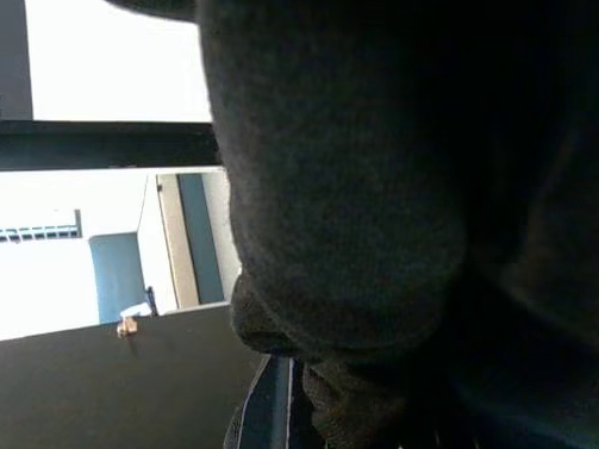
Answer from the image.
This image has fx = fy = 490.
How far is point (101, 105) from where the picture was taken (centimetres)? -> It's roughly 97.7 cm from the lens.
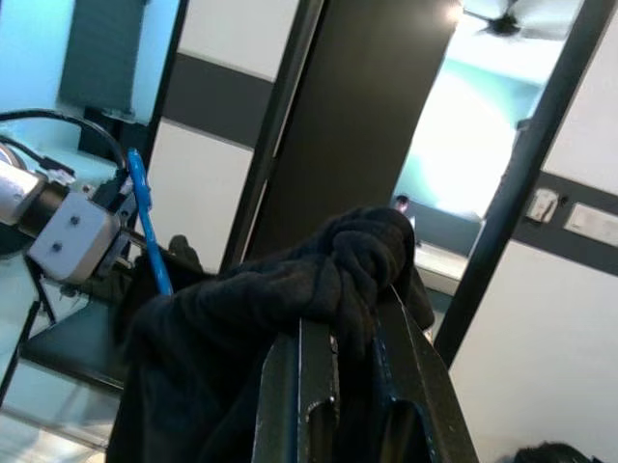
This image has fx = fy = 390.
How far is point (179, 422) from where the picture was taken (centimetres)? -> It's roughly 10.2 cm from the lens.
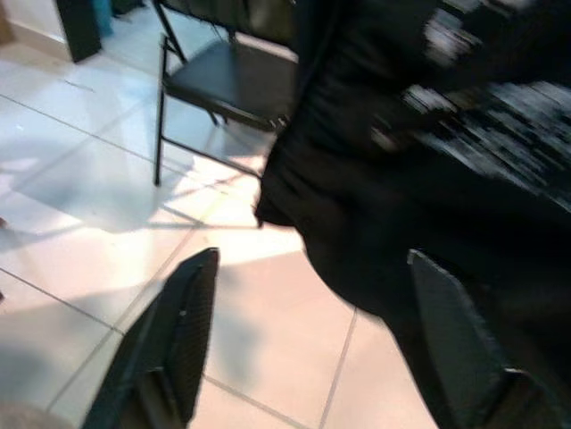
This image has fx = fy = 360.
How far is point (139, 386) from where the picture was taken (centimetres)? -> It's roughly 6.6 cm from the lens.
